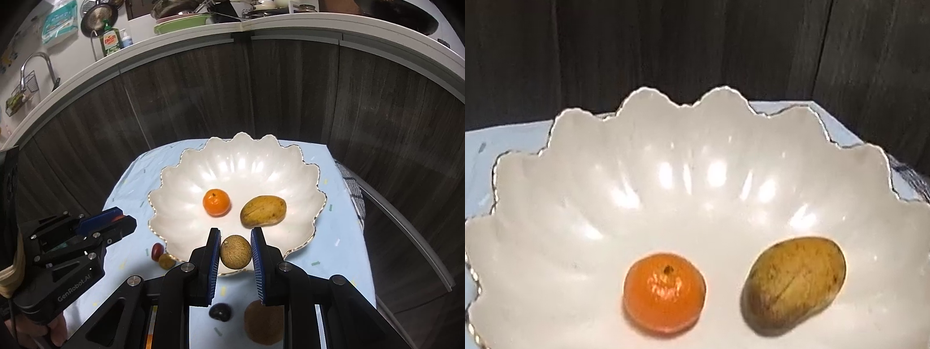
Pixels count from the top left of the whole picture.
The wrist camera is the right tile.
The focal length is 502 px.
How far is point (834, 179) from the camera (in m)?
0.335
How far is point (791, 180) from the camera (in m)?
0.353
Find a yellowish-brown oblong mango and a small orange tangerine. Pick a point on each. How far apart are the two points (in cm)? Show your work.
Yellowish-brown oblong mango: pixel (796, 283), depth ≈ 27.9 cm
Small orange tangerine: pixel (665, 291), depth ≈ 27.1 cm
Gap in the image plane ≈ 7.6 cm
Depth gap = 27.9 - 27.1 = 0.8 cm
Straight-line distance = sqrt(gap in the image plane^2 + depth gap^2) = sqrt(7.6^2 + 0.8^2) = 7.6 cm
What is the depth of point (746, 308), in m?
0.289
